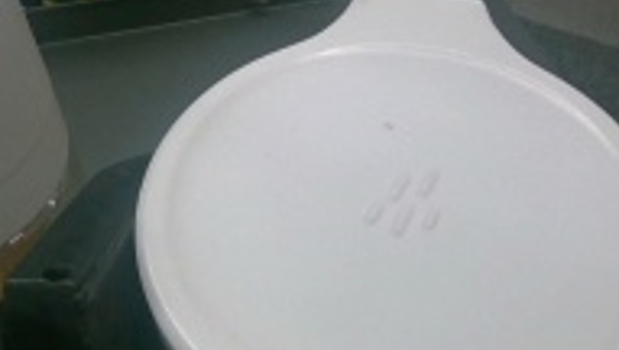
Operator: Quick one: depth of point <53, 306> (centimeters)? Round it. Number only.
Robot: 7
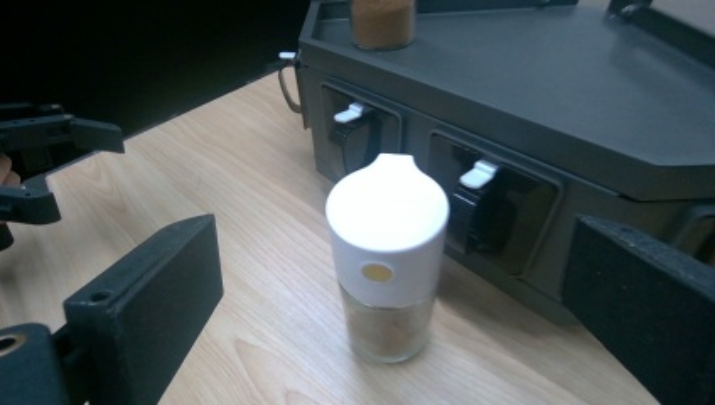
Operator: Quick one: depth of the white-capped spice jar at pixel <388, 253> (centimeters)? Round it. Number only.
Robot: 17
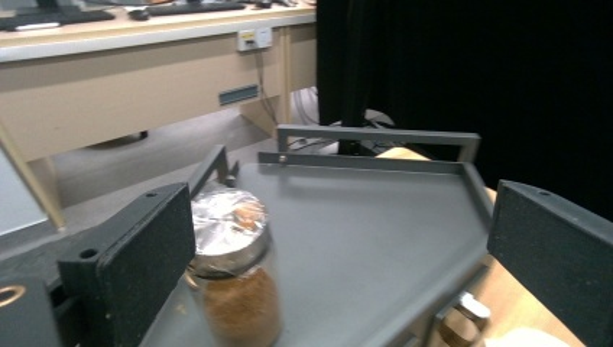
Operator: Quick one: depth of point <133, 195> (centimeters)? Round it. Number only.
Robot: 161
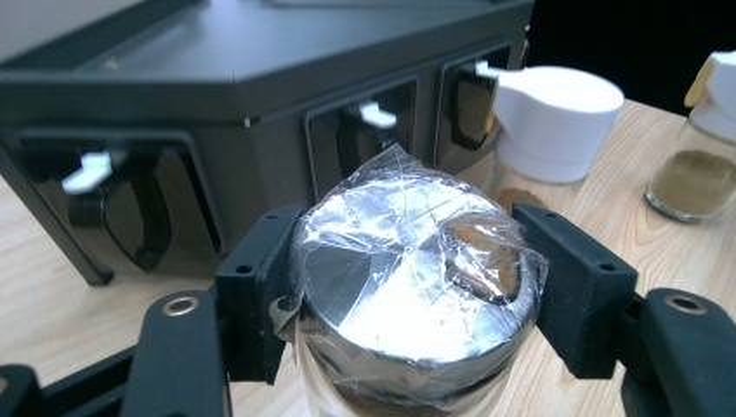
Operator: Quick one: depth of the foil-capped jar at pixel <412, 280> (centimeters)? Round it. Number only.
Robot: 7
